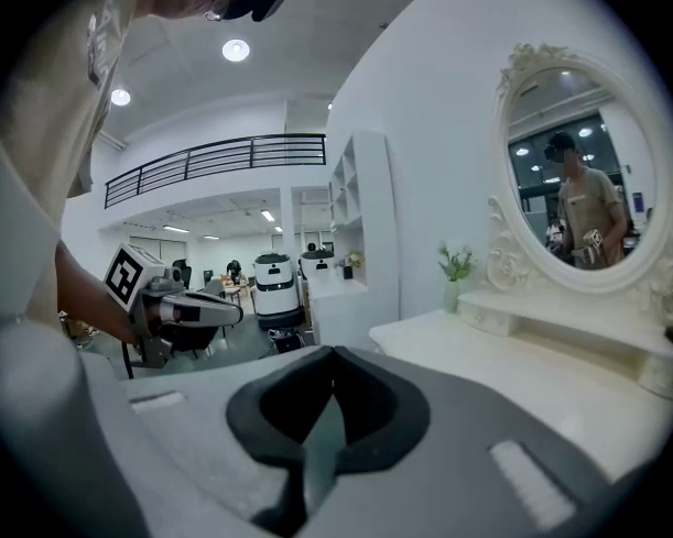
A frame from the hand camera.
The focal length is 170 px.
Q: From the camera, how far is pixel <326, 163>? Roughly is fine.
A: That's 10 feet.
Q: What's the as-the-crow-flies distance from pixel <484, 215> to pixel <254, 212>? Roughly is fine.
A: The distance is about 16 feet.
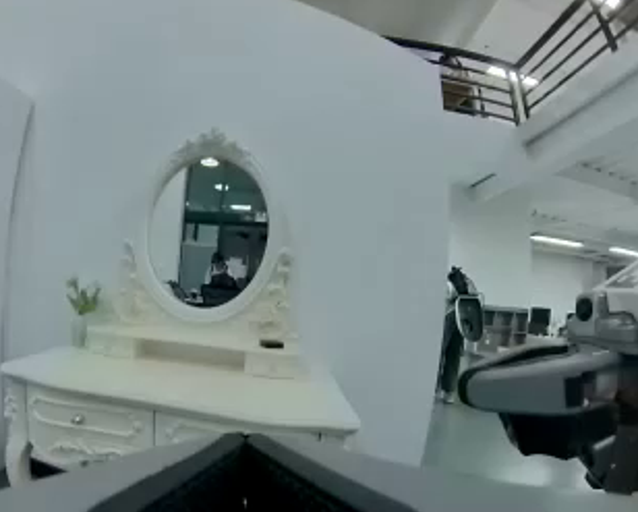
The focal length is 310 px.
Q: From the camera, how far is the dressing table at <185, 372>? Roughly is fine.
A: That's 3 feet.
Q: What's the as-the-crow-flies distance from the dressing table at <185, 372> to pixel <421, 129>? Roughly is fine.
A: The distance is about 4 feet.
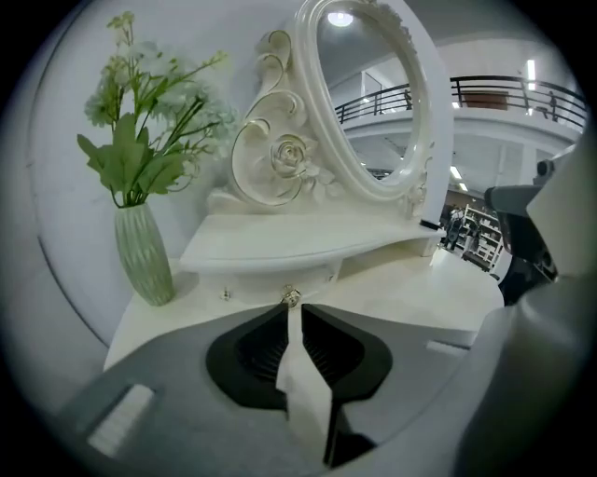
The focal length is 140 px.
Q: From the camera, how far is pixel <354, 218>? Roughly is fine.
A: That's 1 foot.
